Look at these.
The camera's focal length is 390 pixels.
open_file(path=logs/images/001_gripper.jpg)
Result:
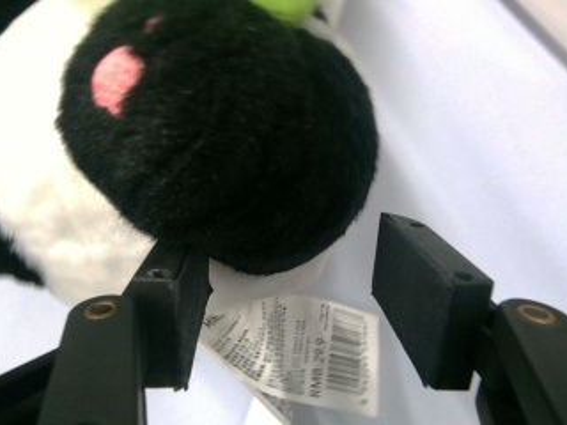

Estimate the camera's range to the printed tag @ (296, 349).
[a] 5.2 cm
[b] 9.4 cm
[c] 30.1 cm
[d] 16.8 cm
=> d
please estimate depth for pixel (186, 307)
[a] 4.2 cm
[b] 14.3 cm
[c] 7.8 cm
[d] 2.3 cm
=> c
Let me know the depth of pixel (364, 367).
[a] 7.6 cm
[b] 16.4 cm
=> b
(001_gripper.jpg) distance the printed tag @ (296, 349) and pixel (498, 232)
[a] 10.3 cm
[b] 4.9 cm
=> a
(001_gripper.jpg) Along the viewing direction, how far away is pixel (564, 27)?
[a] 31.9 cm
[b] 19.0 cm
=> b
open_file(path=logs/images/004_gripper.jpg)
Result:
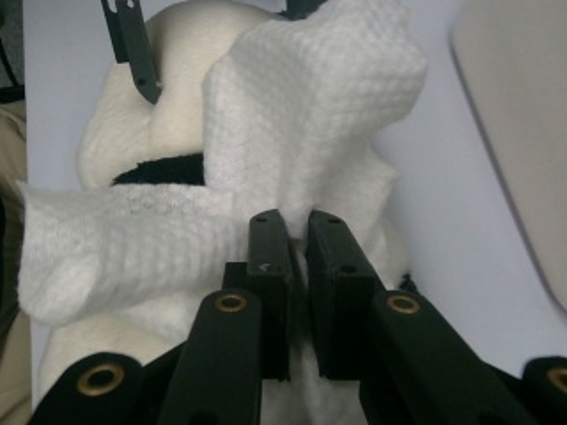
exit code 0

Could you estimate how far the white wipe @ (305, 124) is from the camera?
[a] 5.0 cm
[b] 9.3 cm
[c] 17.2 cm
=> b
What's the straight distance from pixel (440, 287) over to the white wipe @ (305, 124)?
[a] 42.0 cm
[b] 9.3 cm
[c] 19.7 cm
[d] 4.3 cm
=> c
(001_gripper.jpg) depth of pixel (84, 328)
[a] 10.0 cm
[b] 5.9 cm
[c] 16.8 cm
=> b
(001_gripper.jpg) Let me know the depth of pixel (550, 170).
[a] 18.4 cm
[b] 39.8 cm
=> a
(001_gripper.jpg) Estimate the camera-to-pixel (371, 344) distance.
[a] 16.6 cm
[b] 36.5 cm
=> a
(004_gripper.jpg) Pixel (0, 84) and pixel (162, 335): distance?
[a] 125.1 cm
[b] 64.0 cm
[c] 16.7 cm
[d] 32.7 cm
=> a
